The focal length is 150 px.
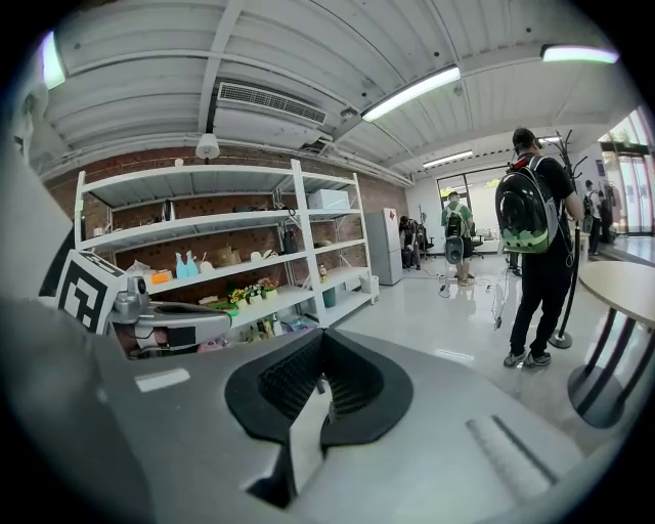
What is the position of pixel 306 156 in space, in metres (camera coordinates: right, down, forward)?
(-0.321, -1.604, 2.079)

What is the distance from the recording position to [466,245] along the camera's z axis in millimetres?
1951

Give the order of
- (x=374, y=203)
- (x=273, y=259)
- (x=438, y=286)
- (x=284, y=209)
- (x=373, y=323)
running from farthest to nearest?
(x=374, y=203), (x=438, y=286), (x=373, y=323), (x=284, y=209), (x=273, y=259)

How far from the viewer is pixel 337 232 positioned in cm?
250.3

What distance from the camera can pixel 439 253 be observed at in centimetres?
432.1

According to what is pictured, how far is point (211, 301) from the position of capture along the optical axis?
51.03 inches

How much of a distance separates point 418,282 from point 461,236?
3.681ft

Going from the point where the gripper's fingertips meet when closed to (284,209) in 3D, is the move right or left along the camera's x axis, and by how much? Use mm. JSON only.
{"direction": "left", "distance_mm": 411}

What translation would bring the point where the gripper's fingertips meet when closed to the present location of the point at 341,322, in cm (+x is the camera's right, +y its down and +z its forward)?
(18.0, 72.3, 177.0)

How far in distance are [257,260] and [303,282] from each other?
34.07 inches

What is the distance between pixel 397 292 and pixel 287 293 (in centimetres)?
184.7

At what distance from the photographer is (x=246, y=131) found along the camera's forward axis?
1.341 m

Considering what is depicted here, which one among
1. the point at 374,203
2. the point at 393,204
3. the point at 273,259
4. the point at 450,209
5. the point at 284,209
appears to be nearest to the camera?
the point at 273,259

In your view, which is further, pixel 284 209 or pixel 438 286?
pixel 438 286

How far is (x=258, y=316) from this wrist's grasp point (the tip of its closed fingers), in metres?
1.266

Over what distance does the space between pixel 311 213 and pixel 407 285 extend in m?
2.218

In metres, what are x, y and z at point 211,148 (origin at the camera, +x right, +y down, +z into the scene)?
(-0.980, -0.951, 0.951)

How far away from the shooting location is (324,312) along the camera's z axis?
5.232ft

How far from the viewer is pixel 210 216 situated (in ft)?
3.049

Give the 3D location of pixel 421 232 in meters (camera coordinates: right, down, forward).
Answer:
(2.436, -0.751, 3.652)

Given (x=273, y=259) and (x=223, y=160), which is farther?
(x=223, y=160)

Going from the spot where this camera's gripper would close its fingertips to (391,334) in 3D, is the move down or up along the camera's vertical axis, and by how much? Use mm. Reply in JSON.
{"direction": "down", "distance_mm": 705}

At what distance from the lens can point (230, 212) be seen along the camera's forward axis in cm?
155.3

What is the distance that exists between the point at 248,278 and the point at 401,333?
1.795m

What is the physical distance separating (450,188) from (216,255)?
19.205 ft

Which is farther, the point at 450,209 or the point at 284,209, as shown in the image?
the point at 450,209

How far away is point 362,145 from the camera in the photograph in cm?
260.7
